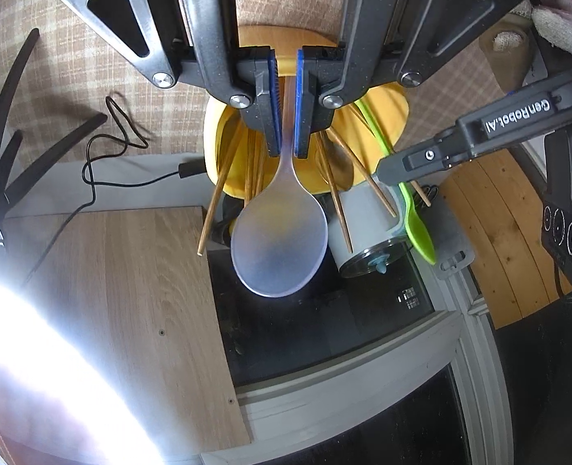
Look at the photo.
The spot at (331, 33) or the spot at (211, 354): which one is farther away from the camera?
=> The spot at (211, 354)
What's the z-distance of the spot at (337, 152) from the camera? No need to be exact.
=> 22 cm
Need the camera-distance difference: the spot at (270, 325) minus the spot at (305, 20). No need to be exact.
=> 30 cm
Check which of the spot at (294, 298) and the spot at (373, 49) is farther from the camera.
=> The spot at (294, 298)
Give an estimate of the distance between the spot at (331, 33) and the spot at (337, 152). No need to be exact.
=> 14 cm
